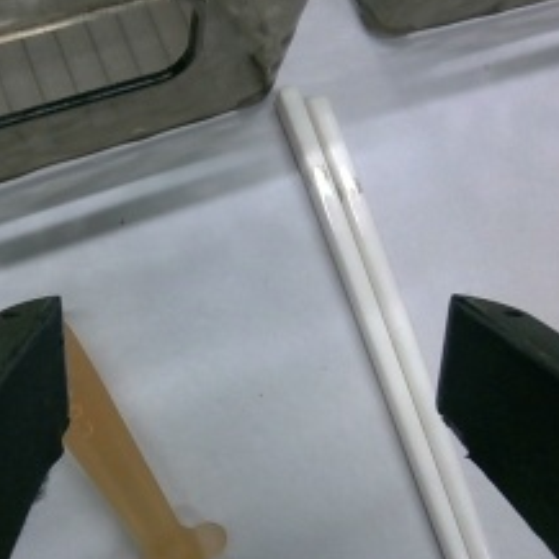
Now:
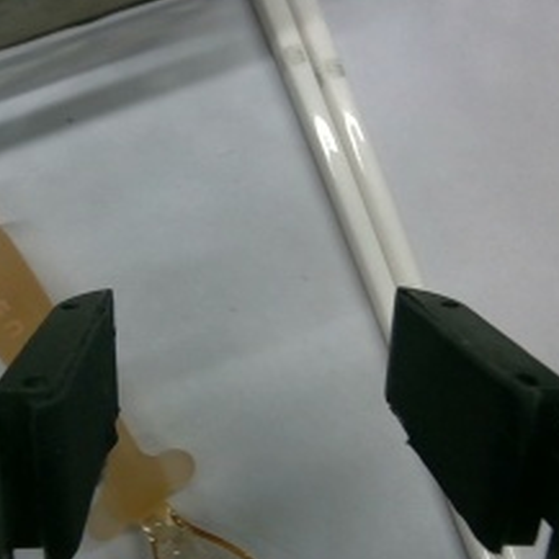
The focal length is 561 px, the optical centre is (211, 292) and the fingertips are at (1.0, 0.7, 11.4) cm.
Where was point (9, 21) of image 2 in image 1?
[75, 138]
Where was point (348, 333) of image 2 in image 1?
[363, 418]
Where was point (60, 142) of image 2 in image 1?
[113, 241]
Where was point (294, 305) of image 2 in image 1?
[315, 392]
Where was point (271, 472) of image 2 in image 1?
[293, 544]
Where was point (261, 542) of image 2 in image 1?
out of view
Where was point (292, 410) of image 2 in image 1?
[312, 488]
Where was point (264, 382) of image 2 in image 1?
[287, 461]
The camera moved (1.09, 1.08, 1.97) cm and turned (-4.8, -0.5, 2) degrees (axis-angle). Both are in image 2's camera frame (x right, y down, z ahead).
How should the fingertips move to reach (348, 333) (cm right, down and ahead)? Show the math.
Same point in image 1: (363, 418)
Lens distortion: small
Corrected for the turn = (363, 418) rotated by (4.8, 0.5, -2) degrees = (369, 364)
Disparity in y = 364 − 333 = 31 px
Pixels from centre = 364 − 292 = 72 px
Depth = (focal length × move down − pixels from centre × move ahead) / disparity = (561 × 1.08 − 72 × 1.97) / 31 = (605.88 − 141.84) / 31 = 464.04 / 31 = 15.0 cm
Right of the camera = (x − centre x) × depth / focal length = (348 − 211) × 15.0 / 561 = 3.7 cm
Down from the camera = (y − centre y) × depth / focal length = (333 − 292) × 15.0 / 561 = 1.1 cm
Offset = (right, down, depth) − fingertips = (3.7, 1.1, 15.0) − (1.0, 0.7, 11.4) = (2.7, 0.4, 3.6) cm
Would closing now pinch that exact spot? no
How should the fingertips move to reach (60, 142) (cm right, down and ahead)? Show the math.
Same point in image 1: (113, 241)
Lens distortion: small
Corrected for the turn = (113, 241) rotated by (4.8, 0.5, -2) degrees = (114, 197)
Disparity in y = 197 − 142 = 55 px
Pixels from centre = 197 − 292 = -95 px
Depth = (focal length × move down − pixels from centre × move ahead) / disparity = (561 × 1.08 − (-95) × 1.97) / 55 = (605.88 − (-187.15)) / 55 = 793.03 / 55 = 14.4 cm
Right of the camera = (x − centre x) × depth / focal length = (60 − 211) × 14.4 / 561 = -3.9 cm
Down from the camera = (y − centre y) × depth / focal length = (142 − 292) × 14.4 / 561 = -3.9 cm
Offset = (right, down, depth) − fingertips = (-3.9, -3.9, 14.4) − (1.0, 0.7, 11.4) = (-4.9, -4.6, 3.0) cm
Would closing now pinch that exact spot? no
